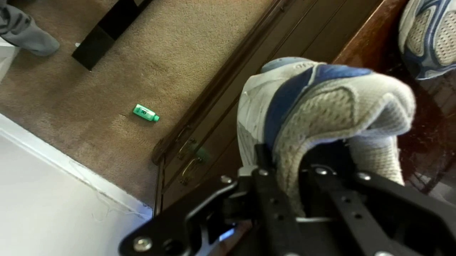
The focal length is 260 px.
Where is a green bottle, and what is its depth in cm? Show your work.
Position in the image: (145, 113)
Edges: (134, 107), (158, 119)
Apparent size = √((158 − 134)² + (119 − 107)²) = 27 px
Physical size ≈ 10.3 cm
Distance from the camera = focal length × physical size ÷ apparent size = 260 × 10.3 ÷ 27 = 99.2 cm
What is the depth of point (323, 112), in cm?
12.2
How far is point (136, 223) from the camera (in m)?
1.04
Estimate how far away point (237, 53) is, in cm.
103.3
